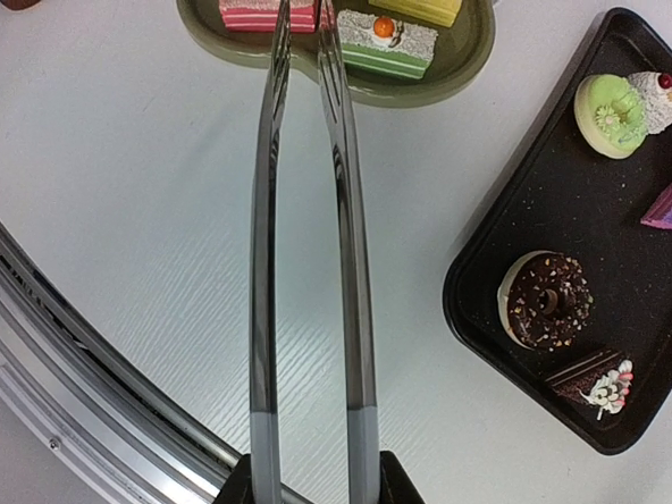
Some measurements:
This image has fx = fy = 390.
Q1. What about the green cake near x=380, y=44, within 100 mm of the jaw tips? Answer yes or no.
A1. no

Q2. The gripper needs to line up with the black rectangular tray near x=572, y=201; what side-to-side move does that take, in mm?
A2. It's 194 mm right.

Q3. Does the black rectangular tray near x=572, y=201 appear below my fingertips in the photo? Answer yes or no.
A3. No.

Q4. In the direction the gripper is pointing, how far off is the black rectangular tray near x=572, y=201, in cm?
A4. Approximately 18.7 cm.

